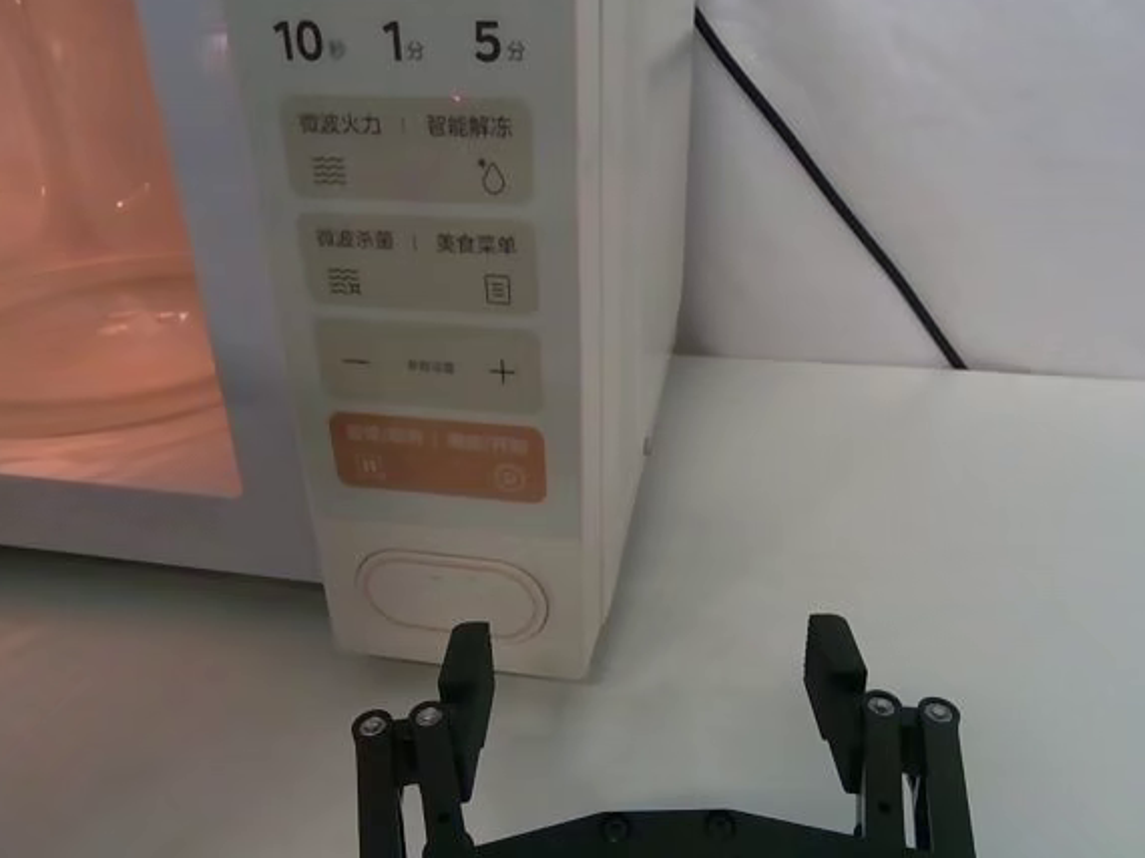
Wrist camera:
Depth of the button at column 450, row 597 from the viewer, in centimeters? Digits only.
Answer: 23.0
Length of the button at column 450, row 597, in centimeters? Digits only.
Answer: 5.7
